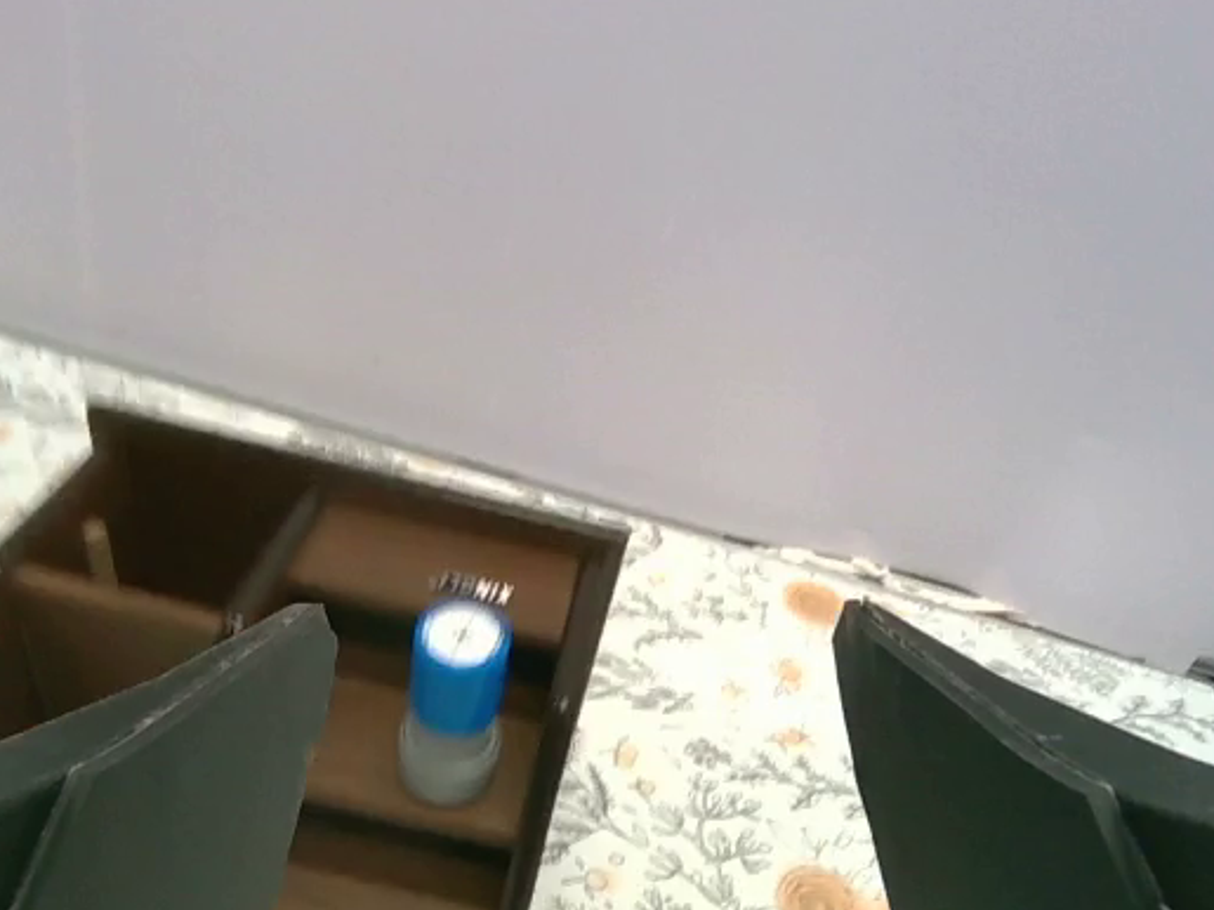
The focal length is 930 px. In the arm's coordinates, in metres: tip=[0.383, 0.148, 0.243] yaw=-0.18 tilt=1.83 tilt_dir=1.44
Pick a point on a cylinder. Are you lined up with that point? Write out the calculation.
Cylinder: at (458, 699)
Spot straight below the gripper: below the picture
Error right in the picture ~ -0.018 m
Error up in the picture ~ 0.074 m
Picture right, in the arm's axes = (cos(yaw), sin(yaw)) = (cos(-0.18), sin(-0.18)) = (0.984, -0.179)
Picture up, in the arm's axes = (-sin(yaw), cos(yaw)) = (0.179, 0.984)
Move = error right * picture right + error up * picture up = -0.018 * (0.984, -0.179) + 0.074 * (0.179, 0.984) = (-0.004, 0.076) m
Target = tip + move = (0.383, 0.148) + (-0.004, 0.076) = (0.379, 0.224) m
Distance to move = sqrt((-0.004)**2 + 0.076**2) = 0.076 m
Lined up (within 0.02 m)? 0.076 >= 0.02, so no
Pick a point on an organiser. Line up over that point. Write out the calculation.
Organiser: at (142, 616)
Spot straight below the gripper: below the picture
Error right in the picture ~ -0.116 m
Error up in the picture ~ 0.098 m
Picture right, in the arm's axes = (cos(yaw), sin(yaw)) = (cos(-0.18), sin(-0.18)) = (0.984, -0.179)
Picture up, in the arm's axes = (-sin(yaw), cos(yaw)) = (0.179, 0.984)
Move = error right * picture right + error up * picture up = -0.116 * (0.984, -0.179) + 0.098 * (0.179, 0.984) = (-0.097, 0.117) m
Target = tip + move = (0.383, 0.148) + (-0.097, 0.117) = (0.286, 0.265) m
Distance to move = sqrt((-0.097)**2 + 0.117**2) = 0.152 m
Lined up before the move (within 0.02 m)? 0.152 >= 0.02, so no
